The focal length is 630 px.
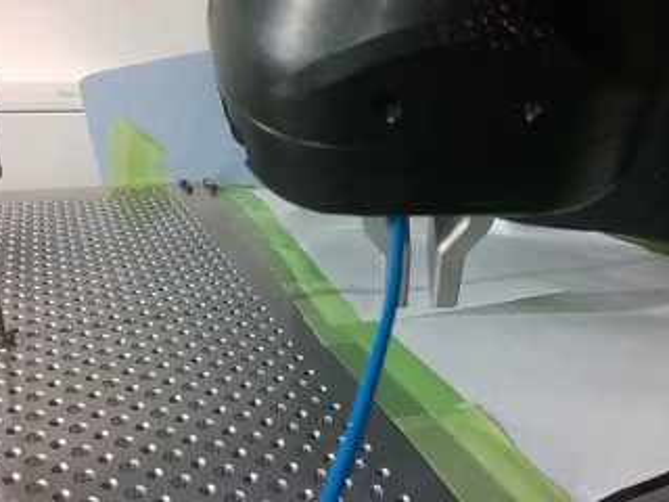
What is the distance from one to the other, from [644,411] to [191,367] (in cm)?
27.5

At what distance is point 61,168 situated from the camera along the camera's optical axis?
1164 mm

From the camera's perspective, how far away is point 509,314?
1.619 ft

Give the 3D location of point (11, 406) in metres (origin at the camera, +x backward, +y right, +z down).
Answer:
(-0.351, -0.173, 0.084)

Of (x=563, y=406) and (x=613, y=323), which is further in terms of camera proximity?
(x=613, y=323)

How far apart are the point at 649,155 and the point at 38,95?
1.033 meters

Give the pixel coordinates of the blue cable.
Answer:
(379, 346)

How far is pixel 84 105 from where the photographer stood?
1.127 meters

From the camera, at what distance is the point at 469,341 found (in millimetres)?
442

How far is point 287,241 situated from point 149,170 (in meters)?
0.286

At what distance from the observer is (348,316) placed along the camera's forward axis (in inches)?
18.54

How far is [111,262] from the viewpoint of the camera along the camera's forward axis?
560 mm

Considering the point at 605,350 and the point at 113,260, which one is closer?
the point at 605,350

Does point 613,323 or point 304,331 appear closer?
point 304,331

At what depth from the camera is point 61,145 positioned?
1159 millimetres

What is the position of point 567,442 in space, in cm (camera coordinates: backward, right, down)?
(-33.6, 12.6, 10.4)

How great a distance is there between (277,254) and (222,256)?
49 millimetres

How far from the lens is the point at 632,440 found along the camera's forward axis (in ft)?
1.113
